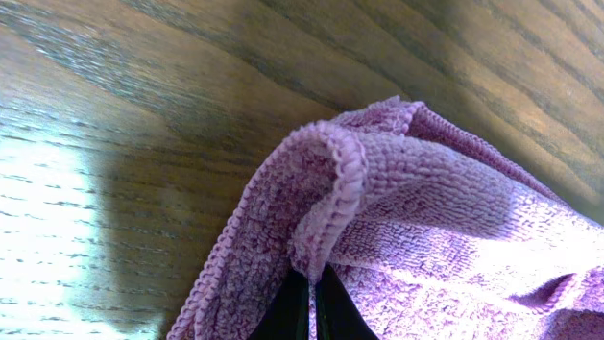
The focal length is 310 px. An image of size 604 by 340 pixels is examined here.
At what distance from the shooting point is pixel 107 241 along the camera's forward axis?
0.07m

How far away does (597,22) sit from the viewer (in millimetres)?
115

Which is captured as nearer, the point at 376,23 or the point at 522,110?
the point at 376,23

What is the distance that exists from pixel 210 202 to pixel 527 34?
0.12m

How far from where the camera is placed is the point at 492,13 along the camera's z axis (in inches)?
3.82

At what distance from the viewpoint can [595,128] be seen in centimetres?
13.2

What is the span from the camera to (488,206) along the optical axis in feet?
0.29

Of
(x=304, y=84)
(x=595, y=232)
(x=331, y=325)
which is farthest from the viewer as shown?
(x=595, y=232)

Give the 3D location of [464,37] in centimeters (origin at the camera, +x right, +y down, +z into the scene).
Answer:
(5.1, -4.1, 9.6)

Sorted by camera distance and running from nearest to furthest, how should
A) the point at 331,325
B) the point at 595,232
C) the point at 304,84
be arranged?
1. the point at 331,325
2. the point at 304,84
3. the point at 595,232

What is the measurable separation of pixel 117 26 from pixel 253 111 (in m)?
0.03

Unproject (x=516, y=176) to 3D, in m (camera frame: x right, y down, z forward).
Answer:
(0.079, 0.002, 0.112)

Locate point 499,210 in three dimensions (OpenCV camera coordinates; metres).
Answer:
(0.058, 0.012, 0.090)

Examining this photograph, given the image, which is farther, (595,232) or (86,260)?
(595,232)

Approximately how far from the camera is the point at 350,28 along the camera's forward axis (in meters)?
0.08

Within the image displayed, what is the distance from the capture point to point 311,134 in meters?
0.07

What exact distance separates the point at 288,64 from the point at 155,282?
66 millimetres

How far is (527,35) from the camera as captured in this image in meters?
0.10

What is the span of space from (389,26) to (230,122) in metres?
0.05

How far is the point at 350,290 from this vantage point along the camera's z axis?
0.10 meters

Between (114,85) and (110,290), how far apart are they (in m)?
0.05

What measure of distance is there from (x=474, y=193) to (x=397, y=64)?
0.139 ft
